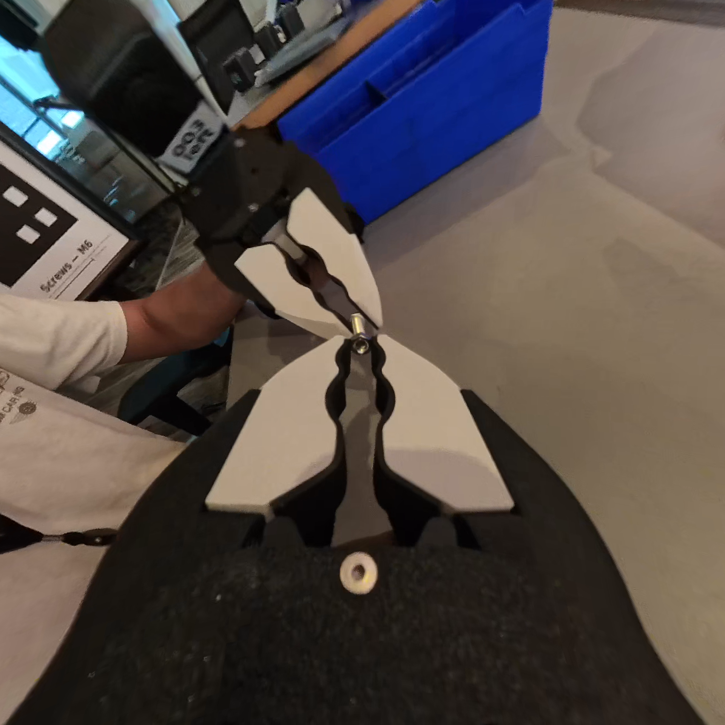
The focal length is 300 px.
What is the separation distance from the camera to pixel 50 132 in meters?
3.296

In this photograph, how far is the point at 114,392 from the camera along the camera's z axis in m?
2.146

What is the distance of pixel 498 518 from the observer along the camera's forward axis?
61 mm

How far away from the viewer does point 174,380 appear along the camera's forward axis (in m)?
0.499

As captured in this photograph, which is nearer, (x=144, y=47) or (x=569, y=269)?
(x=144, y=47)

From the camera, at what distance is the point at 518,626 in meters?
0.044

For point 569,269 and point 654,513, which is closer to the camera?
point 654,513

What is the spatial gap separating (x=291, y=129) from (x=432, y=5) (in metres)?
0.229

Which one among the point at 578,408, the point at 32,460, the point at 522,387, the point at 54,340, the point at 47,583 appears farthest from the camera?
the point at 54,340

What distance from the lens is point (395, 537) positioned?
0.640 ft

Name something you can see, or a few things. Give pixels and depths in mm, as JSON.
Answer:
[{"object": "printed sheet", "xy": [39, 235], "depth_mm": 490}]

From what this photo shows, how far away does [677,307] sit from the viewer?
0.601ft

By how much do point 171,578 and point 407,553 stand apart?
1.59 inches

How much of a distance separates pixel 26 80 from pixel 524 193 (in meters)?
5.190

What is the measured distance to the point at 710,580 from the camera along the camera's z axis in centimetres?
12.9

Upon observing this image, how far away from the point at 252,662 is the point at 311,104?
56.8cm

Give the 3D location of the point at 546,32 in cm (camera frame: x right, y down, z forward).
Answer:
(16.6, -29.7, 27.4)

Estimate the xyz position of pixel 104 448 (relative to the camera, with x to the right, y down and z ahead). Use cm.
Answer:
(-31.3, 10.4, 36.8)
